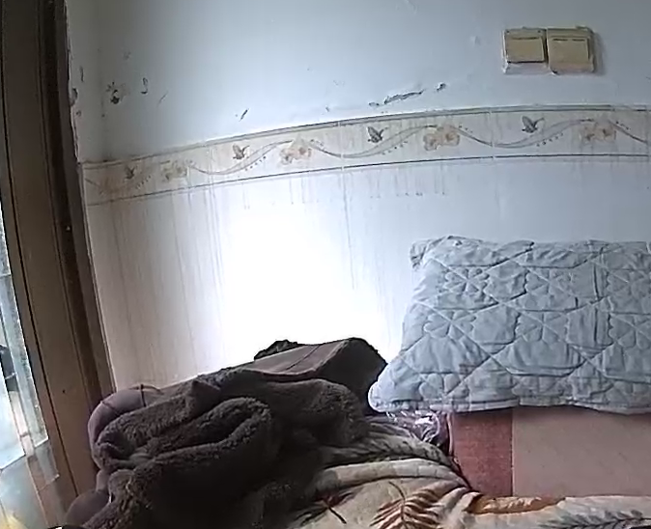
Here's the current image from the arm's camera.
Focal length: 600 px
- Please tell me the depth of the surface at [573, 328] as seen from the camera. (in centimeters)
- ~79.6cm
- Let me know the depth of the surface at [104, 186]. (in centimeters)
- ~139.1cm
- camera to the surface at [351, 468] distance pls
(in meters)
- ~0.852m
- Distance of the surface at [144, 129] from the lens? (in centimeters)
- ~134.0cm
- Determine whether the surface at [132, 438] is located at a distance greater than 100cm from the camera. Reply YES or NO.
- NO
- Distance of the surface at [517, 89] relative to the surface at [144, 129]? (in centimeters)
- ~83.3cm
